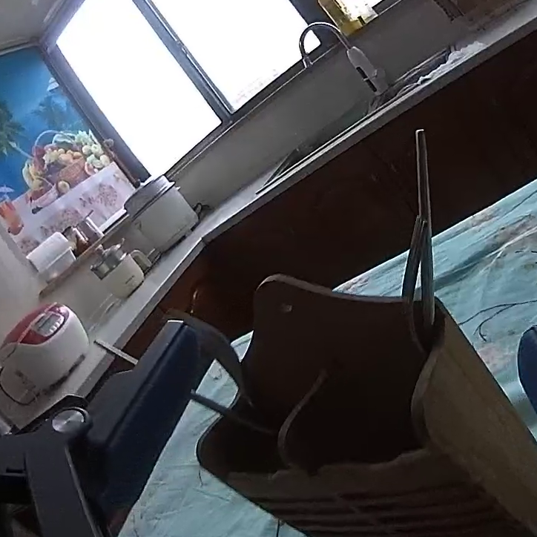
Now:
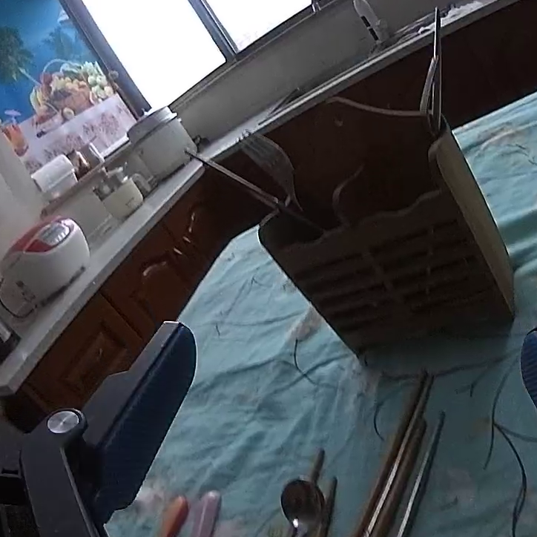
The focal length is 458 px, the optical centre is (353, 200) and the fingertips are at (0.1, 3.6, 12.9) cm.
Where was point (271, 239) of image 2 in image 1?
[214, 457]
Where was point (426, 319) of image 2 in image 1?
out of view
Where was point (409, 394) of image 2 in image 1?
out of view
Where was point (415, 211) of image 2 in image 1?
[396, 468]
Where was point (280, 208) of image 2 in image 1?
[230, 409]
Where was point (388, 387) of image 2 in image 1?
out of view
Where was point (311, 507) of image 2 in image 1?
out of view
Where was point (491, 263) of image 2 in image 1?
[510, 501]
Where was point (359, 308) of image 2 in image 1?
[339, 531]
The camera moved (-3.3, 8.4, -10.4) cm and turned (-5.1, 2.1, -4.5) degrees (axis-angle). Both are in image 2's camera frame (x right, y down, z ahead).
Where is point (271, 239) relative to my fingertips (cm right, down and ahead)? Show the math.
Match in image 1: (214, 457)
Lens distortion: too large to triangulate
Depth ≈ 31.3 cm
Right of the camera = (x − centre x) × depth ÷ focal length = (271 − 353) × 31.3 ÷ 458 = -5.6 cm
Down from the camera = (y − centre y) × depth ÷ focal length = (239 − 200) × 31.3 ÷ 458 = 2.7 cm
From the fingertips = (right, down, depth) − fingertips = (-5.6, 2.7, 31.3) − (0.1, 3.6, 12.9) = (-5.7, -0.9, 18.4) cm
Would the fingertips close on that exact spot? no
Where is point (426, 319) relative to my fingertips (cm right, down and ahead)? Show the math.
Match in image 1: out of view, so can't triangulate
Depth ≈ 31.1 cm
Right of the camera ≈ 5.1 cm
Down from the camera ≈ 8.3 cm
From the fingertips = (right, down, depth) − fingertips = (5.1, 8.3, 31.1) − (0.1, 3.6, 12.9) = (5.0, 4.7, 18.2) cm
Would the fingertips close on that exact spot? no
